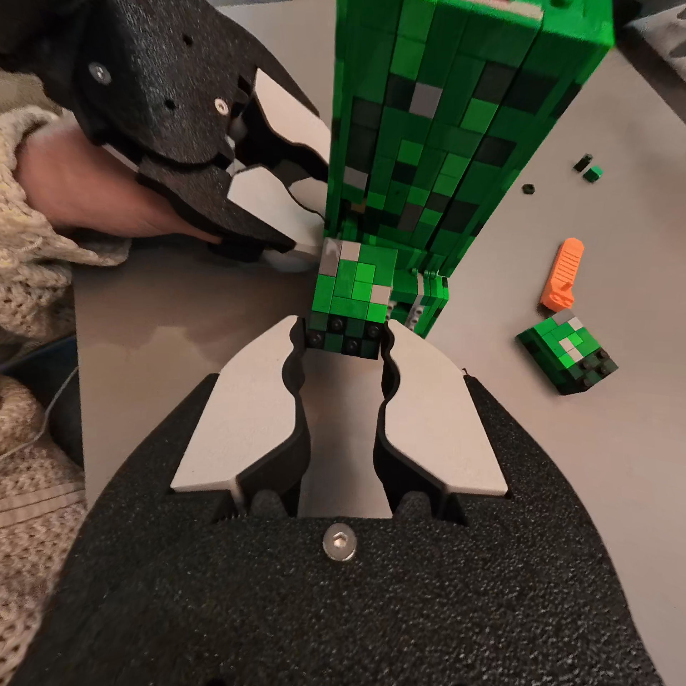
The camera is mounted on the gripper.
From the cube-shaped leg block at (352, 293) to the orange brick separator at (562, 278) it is 19cm.
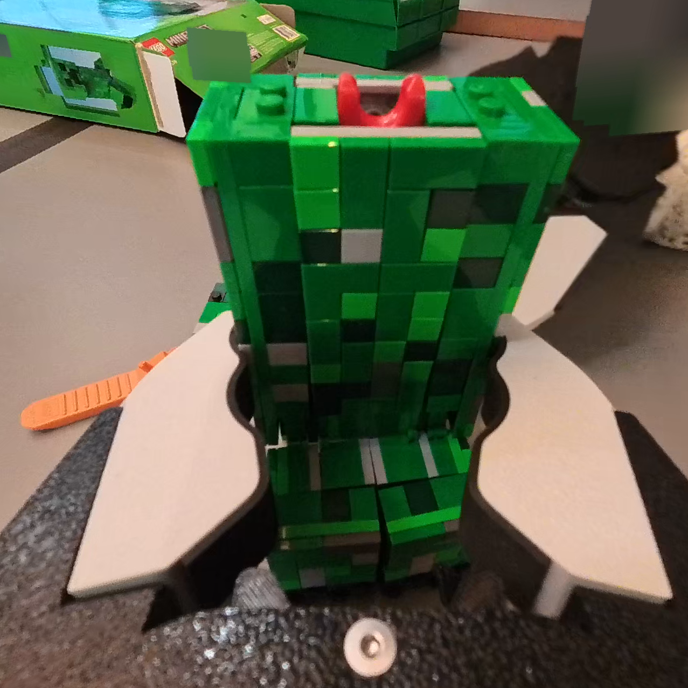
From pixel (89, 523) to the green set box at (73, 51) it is 48cm.
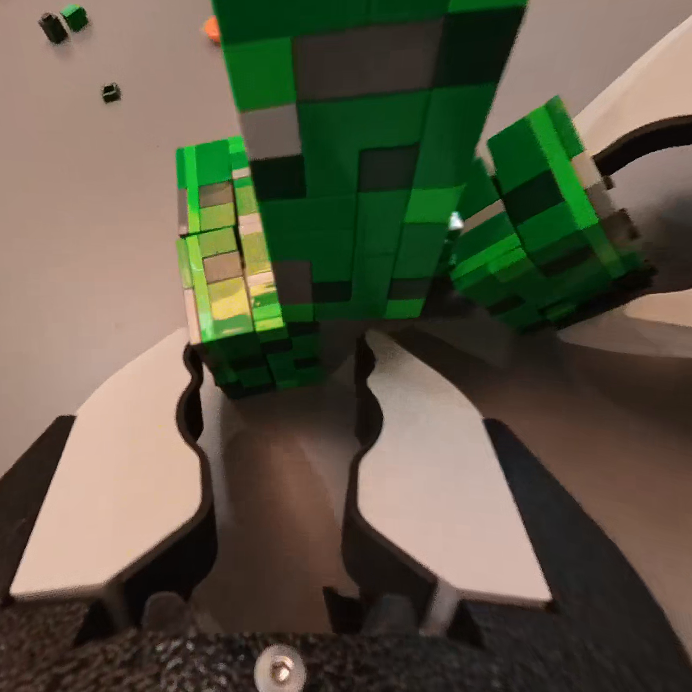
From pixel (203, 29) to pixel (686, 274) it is 24cm.
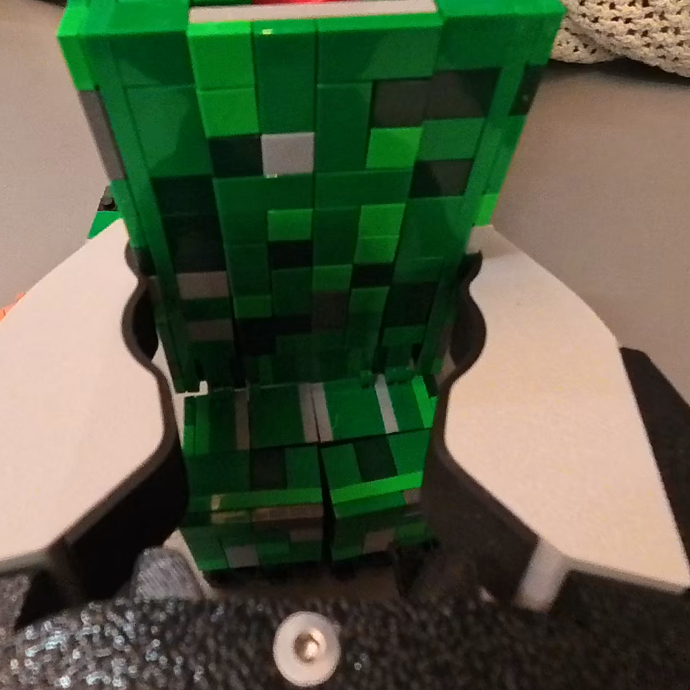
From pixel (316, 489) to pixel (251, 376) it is 3cm.
